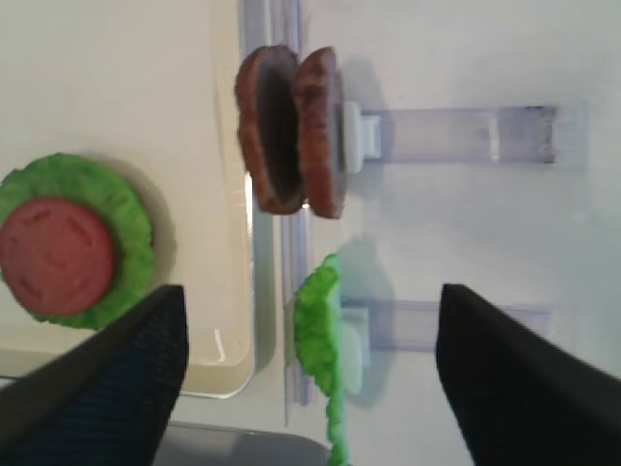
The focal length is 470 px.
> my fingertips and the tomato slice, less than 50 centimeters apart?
Yes
